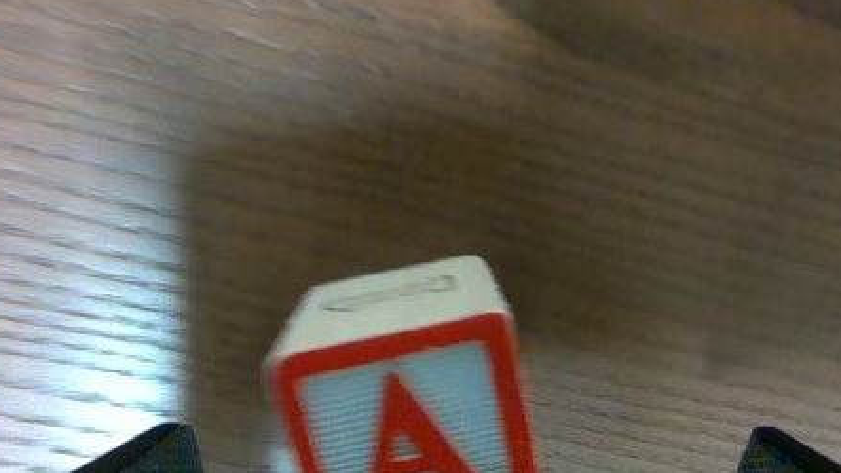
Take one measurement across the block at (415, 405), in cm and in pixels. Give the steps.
Real size ≈ 2.8 cm
Edge pixels: (290, 435), (519, 381)
Size in pixels = sqrt((519 - 290)^2 + (435 - 381)^2) = 235 px
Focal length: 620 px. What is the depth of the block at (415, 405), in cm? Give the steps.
Distance from the camera = focal length * real size / size in pixels = 620 * 2.8 / 235 = 7.4 cm
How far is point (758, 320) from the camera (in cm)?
10.9
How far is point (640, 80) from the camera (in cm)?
9.8
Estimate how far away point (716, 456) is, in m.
0.113
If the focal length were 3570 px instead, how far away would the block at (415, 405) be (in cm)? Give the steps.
Distance from the camera = focal length * real size / size in pixels = 3570 * 2.8 / 235 = 42.5 cm
